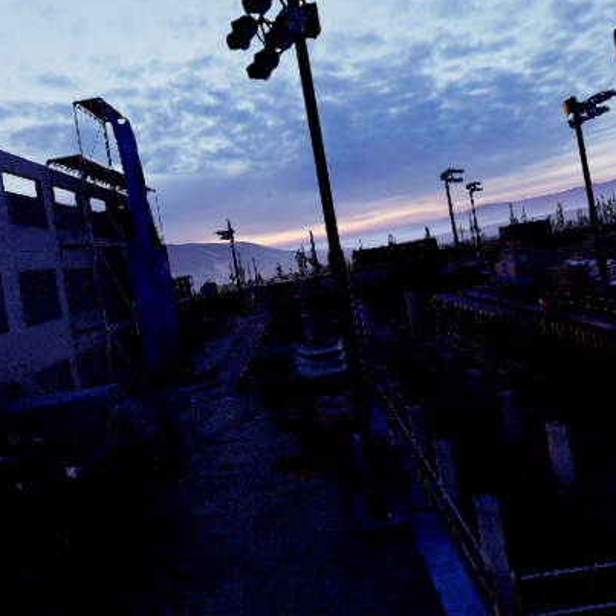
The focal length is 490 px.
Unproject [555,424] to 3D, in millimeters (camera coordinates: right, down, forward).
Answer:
(10587, 4827, 22293)

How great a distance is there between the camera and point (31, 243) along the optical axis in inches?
768

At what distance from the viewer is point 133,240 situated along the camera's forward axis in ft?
106

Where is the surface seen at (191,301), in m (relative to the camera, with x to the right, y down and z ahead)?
(-11.33, -0.80, 47.09)

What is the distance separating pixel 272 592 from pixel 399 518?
117 inches

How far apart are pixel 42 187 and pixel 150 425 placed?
1148 cm

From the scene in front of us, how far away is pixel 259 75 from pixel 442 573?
11002mm

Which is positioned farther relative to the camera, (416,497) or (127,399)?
(127,399)

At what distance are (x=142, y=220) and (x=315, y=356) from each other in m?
14.4

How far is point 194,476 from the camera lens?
15.0 m

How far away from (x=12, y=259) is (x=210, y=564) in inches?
545

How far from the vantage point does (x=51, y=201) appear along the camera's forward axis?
848 inches

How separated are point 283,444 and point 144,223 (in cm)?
1756

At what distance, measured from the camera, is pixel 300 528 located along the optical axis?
11364 mm

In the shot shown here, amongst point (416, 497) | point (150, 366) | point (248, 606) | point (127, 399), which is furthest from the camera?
point (150, 366)

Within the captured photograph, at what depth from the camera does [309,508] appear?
1201cm

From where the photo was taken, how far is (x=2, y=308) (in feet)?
57.1

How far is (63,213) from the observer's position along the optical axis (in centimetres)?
3103

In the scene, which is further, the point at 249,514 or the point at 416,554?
the point at 249,514

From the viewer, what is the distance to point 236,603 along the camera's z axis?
9.24 m

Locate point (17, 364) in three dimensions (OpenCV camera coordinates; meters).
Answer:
(-10.66, 1.99, 17.84)

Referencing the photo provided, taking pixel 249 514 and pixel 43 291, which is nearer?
pixel 249 514

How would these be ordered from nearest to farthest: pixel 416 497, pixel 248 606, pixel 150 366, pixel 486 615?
pixel 486 615 < pixel 248 606 < pixel 416 497 < pixel 150 366
